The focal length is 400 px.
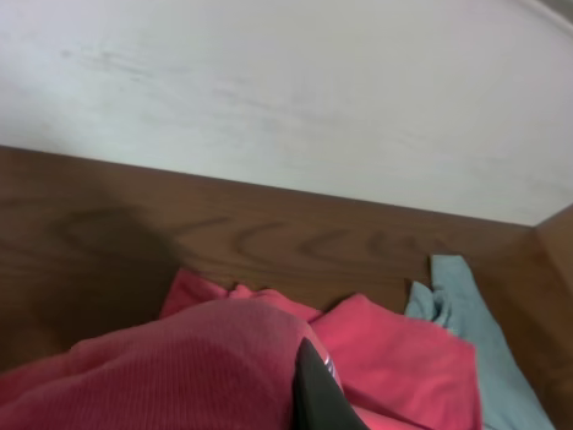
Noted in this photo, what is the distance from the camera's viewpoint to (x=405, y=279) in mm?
637

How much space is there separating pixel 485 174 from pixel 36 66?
684 millimetres

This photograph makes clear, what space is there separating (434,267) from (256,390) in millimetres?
671

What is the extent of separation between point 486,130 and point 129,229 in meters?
0.526

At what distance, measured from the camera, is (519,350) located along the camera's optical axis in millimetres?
676

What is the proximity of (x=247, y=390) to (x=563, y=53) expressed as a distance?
612 millimetres

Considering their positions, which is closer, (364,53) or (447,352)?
(364,53)

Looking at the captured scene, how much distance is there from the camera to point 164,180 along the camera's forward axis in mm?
518

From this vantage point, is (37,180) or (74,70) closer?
(74,70)

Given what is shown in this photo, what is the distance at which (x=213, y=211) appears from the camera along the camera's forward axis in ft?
1.733

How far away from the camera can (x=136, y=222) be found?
1.521 ft

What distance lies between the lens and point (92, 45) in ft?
1.192

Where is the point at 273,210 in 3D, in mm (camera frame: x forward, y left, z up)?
(583, 19, 7)

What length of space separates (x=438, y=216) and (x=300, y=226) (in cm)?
34.6

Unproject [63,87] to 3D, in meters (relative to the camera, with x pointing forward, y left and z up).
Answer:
(0.392, 0.223, 0.127)

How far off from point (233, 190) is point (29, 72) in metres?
0.276

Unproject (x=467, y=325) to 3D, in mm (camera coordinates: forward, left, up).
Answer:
(643, -291, -178)

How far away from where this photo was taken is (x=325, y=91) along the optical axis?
18.46 inches

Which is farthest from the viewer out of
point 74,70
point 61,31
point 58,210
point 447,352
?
point 447,352

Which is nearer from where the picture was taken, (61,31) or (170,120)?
(61,31)

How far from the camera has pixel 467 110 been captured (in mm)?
555

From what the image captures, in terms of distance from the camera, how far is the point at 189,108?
1.472ft

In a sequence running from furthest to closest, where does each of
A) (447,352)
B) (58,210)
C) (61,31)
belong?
1. (447,352)
2. (58,210)
3. (61,31)
